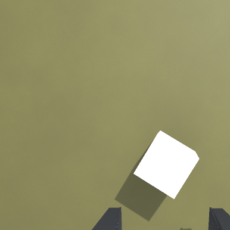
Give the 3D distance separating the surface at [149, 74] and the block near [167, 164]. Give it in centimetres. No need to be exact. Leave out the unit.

7

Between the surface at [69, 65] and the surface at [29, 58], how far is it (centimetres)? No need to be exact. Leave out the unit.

3

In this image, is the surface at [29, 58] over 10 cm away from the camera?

Yes

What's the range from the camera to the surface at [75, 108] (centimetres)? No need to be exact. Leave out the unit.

19

